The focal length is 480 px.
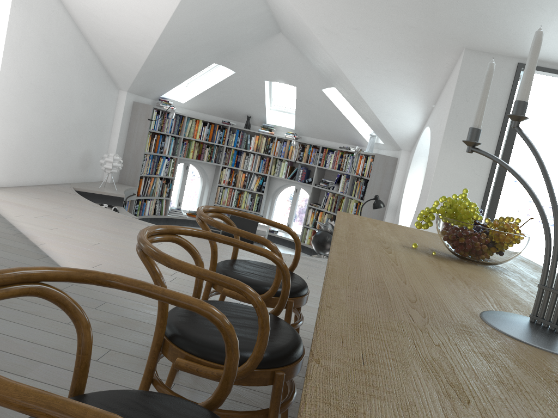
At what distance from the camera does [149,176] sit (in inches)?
325

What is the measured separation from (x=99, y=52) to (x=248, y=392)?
5.84m

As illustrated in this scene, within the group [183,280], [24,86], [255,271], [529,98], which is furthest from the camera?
[529,98]

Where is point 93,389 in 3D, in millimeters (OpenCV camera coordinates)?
(-726, 766, 1891)

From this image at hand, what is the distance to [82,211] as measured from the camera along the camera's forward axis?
16.8ft

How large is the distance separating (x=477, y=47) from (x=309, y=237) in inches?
201

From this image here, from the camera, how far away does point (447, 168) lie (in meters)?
4.84

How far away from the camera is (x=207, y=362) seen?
1.35 m

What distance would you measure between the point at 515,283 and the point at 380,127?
18.2 ft

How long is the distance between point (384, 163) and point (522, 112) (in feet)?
20.7

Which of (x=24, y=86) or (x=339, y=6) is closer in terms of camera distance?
(x=339, y=6)

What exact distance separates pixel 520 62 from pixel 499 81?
254 mm

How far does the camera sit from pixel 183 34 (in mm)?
6128

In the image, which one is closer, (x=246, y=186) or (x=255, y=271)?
(x=255, y=271)

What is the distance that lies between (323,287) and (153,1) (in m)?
5.10

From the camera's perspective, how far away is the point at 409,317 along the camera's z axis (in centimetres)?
96

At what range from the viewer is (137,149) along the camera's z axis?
7913mm

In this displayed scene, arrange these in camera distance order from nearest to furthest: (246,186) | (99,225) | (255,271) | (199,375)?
1. (199,375)
2. (255,271)
3. (99,225)
4. (246,186)

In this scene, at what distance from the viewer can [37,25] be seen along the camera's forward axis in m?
5.46

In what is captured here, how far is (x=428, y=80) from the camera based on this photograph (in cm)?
539

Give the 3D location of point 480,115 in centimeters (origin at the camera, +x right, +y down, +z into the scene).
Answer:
(52, -20, 125)

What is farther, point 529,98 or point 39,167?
point 529,98

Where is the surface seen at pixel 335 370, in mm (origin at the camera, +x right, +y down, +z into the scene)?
(74, 232, 635)
